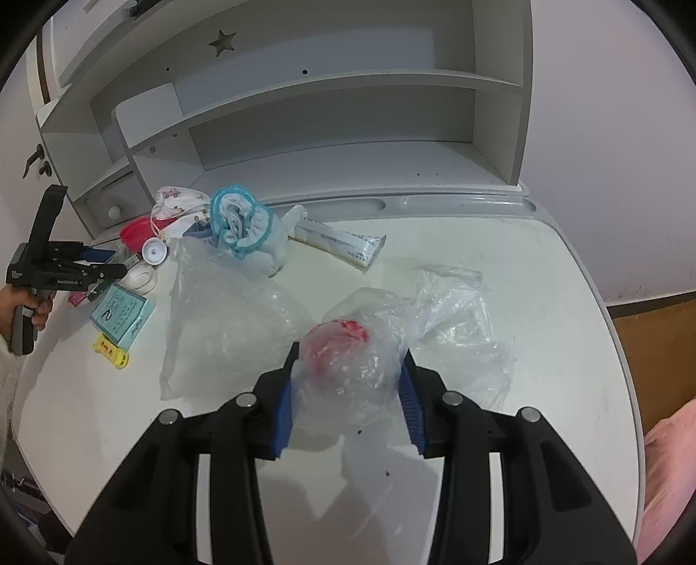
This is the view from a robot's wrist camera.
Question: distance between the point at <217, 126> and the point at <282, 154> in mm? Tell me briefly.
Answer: Around 130 mm.

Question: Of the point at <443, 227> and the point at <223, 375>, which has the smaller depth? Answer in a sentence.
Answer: The point at <223, 375> is in front.

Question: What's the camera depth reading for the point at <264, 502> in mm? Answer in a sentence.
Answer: The depth is 100 mm.

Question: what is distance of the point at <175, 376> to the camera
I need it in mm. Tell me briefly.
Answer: Estimated at 149 mm.

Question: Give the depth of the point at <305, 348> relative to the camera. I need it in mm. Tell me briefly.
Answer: About 110 mm from the camera.

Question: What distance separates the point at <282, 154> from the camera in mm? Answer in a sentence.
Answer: I'd estimate 388 mm.

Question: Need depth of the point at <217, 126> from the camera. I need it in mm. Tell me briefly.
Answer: Roughly 349 mm from the viewpoint.

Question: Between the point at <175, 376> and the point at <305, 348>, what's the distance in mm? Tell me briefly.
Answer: Best guess: 116 mm.

